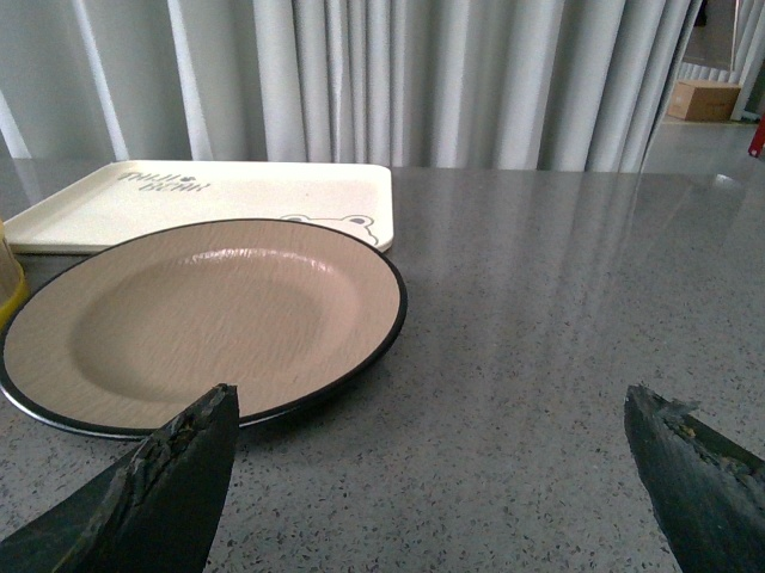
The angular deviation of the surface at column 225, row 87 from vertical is 5 deg.
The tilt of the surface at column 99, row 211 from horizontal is 0 deg.
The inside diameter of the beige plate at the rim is 0.20 m.
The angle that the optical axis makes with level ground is 29 deg.
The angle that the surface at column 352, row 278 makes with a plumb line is 53 deg.
